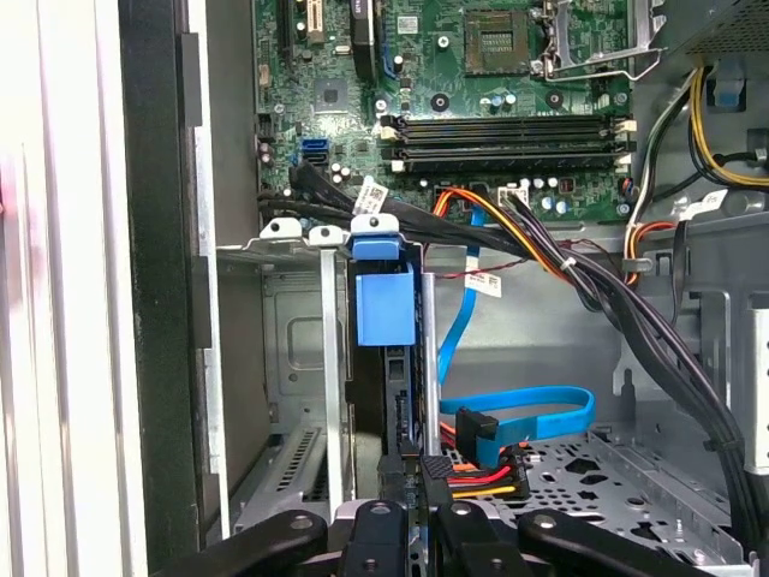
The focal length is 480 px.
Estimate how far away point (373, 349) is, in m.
0.180
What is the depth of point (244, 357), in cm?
27.3
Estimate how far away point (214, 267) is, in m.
0.166
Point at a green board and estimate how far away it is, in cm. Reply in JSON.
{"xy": [290, 90], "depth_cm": 31.1}
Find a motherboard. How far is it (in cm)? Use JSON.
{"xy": [423, 96], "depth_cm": 31.2}
